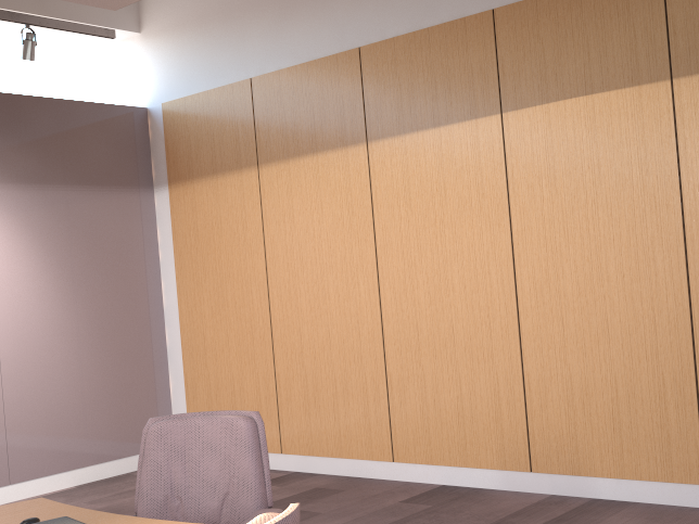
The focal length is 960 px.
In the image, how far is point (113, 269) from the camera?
25.8ft

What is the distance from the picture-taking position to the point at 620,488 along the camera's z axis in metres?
5.63

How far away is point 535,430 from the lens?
19.6 feet

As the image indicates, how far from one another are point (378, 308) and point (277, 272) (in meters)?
1.00

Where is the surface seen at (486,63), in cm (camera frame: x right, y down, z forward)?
(87, -125, 610)

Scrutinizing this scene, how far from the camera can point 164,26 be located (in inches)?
318

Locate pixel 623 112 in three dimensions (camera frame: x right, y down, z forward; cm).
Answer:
(157, -86, 553)

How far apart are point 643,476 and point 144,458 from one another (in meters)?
3.15

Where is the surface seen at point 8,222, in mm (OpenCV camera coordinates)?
(-2550, -291, 7180)

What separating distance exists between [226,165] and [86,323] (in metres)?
1.68

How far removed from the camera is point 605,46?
5.59 metres

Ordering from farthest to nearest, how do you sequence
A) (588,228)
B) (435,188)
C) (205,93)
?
1. (205,93)
2. (435,188)
3. (588,228)

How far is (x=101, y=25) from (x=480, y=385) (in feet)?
14.3

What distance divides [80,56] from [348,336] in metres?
3.46

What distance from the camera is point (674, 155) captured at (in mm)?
5355

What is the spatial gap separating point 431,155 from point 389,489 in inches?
88.5

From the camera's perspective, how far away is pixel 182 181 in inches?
315

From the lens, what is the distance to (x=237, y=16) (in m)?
7.53

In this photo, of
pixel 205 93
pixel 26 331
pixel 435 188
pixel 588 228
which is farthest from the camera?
pixel 205 93

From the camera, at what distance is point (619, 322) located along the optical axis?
5.59 meters

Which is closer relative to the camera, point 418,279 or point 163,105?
point 418,279

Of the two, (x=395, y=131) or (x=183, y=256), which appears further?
(x=183, y=256)

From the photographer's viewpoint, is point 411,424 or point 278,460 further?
point 278,460
